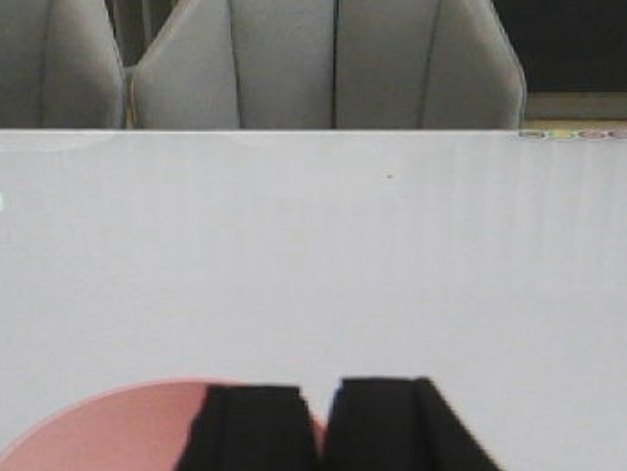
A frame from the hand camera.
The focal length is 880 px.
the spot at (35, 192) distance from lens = 746 millimeters
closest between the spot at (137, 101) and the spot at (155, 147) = The spot at (155, 147)
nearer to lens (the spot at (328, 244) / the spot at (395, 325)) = The spot at (395, 325)
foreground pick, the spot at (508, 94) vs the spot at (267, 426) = The spot at (267, 426)
